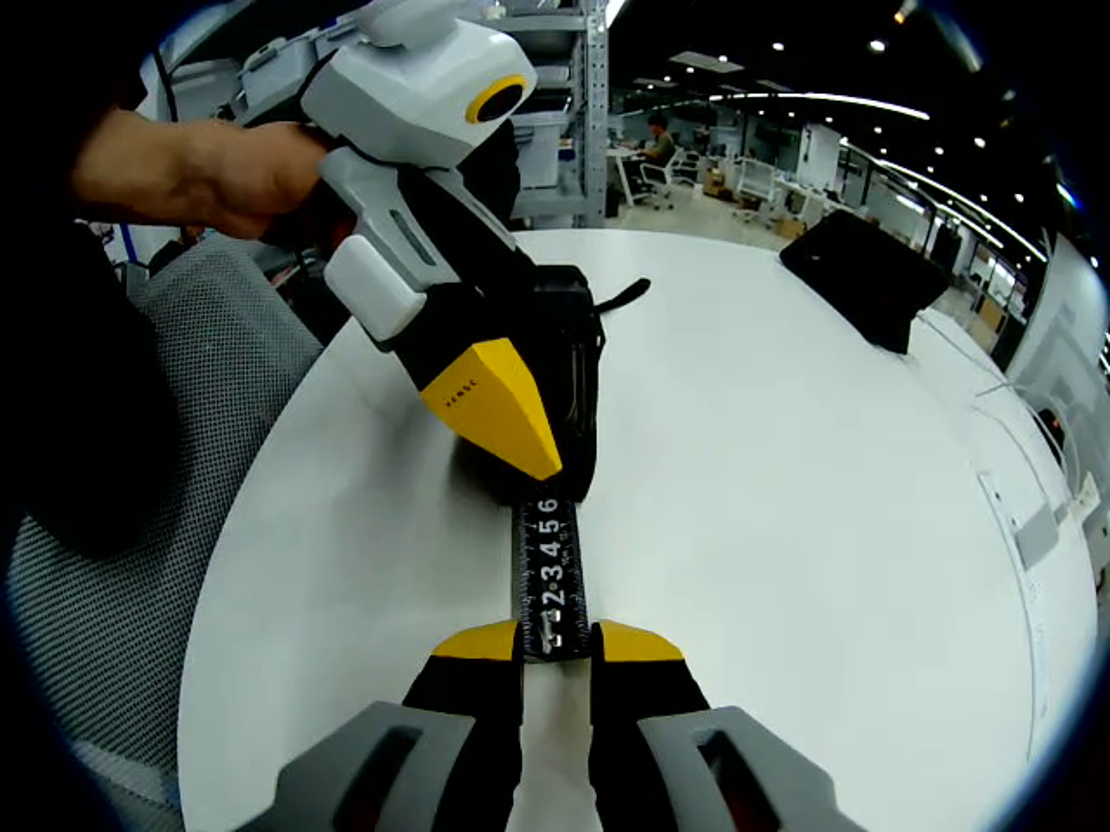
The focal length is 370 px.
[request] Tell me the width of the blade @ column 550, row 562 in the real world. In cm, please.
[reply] ~2.1 cm.
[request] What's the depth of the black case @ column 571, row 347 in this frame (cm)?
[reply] ~13.5 cm.
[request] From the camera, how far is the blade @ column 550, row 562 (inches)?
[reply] ~5.1 in.
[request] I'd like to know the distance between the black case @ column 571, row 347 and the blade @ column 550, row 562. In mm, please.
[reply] ~80 mm.
